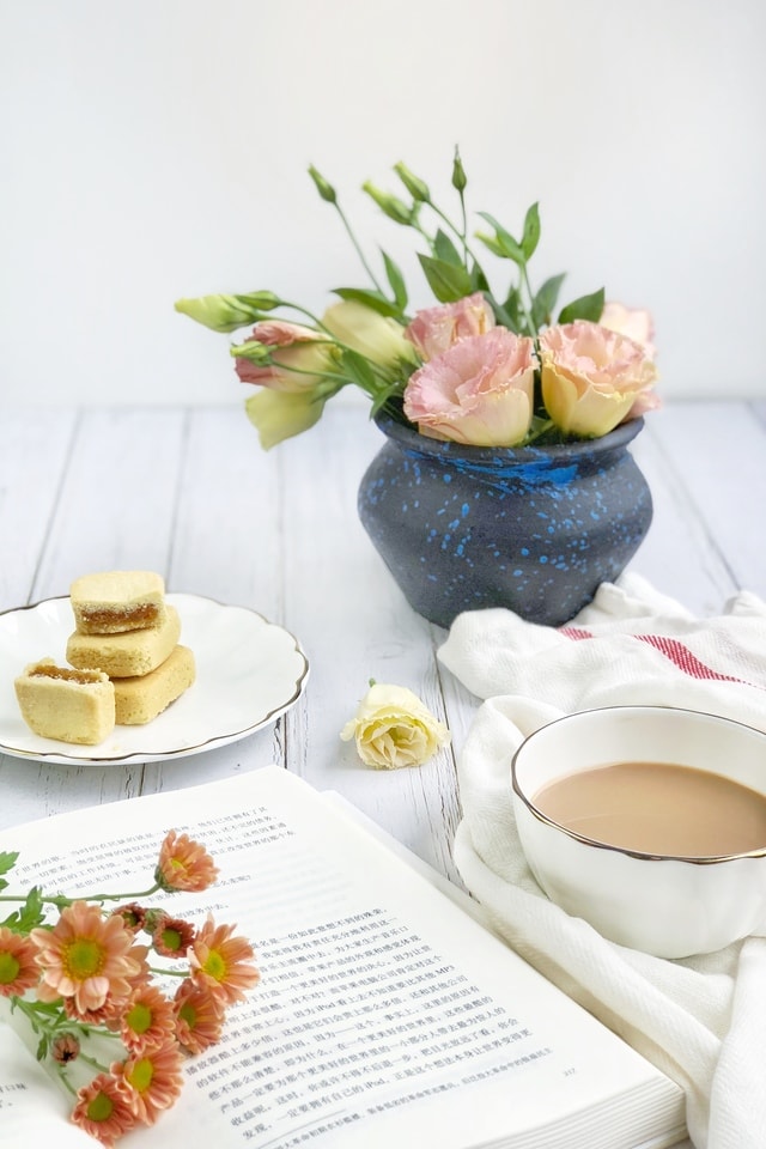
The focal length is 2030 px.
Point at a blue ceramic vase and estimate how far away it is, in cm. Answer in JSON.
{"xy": [504, 522], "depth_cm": 99.0}
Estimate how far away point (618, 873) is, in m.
0.745
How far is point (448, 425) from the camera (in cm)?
96.6
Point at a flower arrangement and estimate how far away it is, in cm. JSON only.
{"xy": [444, 341], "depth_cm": 97.9}
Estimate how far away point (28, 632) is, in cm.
99.5
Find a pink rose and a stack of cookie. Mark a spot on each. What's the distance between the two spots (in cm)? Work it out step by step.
Pink rose: at (475, 390), depth ≈ 95.1 cm
Stack of cookie: at (110, 662), depth ≈ 92.4 cm
Difference across the image ≈ 21.0 cm
Depth difference = 95.1 - 92.4 = 2.7 cm
Distance = sqrt(difference across the image^2 + depth difference^2) = sqrt(21.0^2 + 2.7^2) = 21.2 cm
